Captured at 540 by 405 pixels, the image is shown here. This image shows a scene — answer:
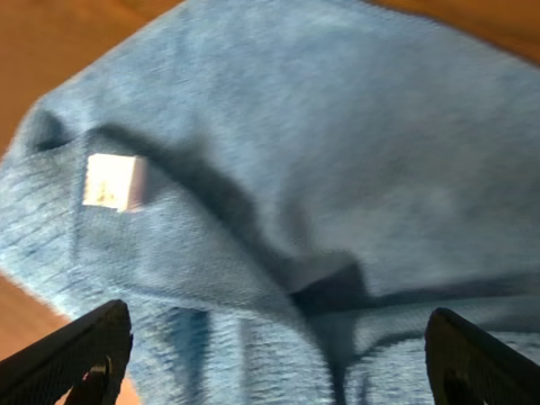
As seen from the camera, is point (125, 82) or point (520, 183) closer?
point (520, 183)

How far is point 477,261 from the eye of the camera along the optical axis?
14.1 cm

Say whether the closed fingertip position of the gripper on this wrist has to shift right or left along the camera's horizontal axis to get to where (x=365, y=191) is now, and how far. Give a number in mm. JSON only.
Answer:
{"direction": "right", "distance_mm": 38}

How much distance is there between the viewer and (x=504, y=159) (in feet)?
0.45

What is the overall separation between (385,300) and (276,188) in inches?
2.59

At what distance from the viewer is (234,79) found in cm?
16.1

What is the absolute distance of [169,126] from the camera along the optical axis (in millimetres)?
170

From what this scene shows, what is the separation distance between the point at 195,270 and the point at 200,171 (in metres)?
0.05

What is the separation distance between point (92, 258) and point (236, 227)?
5.8 cm

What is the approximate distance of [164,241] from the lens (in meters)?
0.14

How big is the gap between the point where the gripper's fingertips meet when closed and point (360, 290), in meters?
0.07

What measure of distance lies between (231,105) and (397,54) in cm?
7.2

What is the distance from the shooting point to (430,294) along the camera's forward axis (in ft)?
0.48

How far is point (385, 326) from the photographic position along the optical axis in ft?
0.47

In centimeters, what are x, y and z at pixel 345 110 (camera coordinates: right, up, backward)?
(3.2, 3.8, -15.0)

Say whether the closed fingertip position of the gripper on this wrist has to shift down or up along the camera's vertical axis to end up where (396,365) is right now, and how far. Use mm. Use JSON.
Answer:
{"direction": "down", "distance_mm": 28}

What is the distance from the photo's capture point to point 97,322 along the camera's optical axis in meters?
0.08

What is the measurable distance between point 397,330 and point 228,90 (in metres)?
0.12

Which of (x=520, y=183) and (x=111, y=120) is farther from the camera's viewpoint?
(x=111, y=120)

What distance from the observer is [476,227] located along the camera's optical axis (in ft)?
0.46

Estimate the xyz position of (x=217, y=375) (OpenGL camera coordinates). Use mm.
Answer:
(-21, -70, -149)

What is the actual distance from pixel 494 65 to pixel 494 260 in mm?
74

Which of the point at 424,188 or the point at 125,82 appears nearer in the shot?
the point at 424,188

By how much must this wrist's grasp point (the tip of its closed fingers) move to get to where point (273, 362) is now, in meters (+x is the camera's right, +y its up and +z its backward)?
(0.000, -0.027, -0.045)

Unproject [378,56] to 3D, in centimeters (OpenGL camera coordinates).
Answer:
(4.4, 5.9, -14.5)
